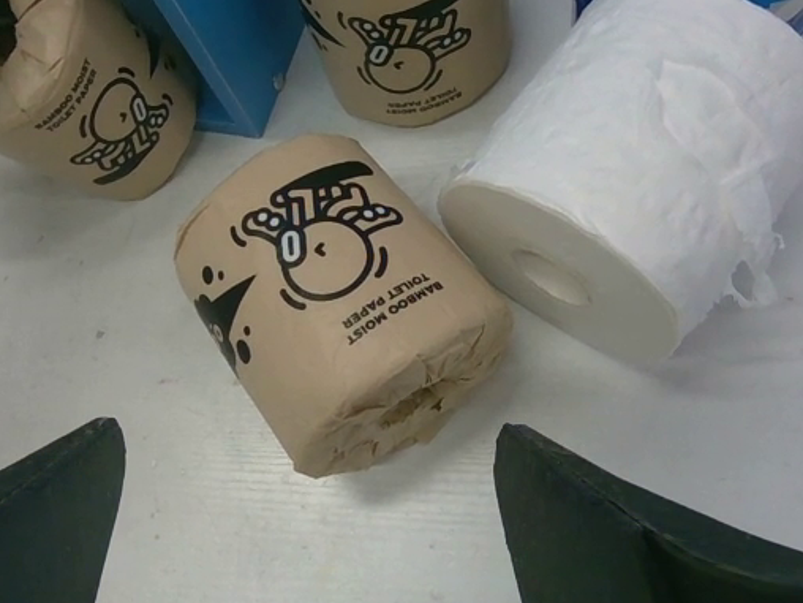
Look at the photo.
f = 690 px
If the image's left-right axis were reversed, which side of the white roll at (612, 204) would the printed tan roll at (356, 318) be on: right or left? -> right
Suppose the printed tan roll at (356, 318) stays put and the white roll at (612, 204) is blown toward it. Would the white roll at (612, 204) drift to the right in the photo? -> no
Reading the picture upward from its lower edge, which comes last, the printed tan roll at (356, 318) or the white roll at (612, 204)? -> the white roll
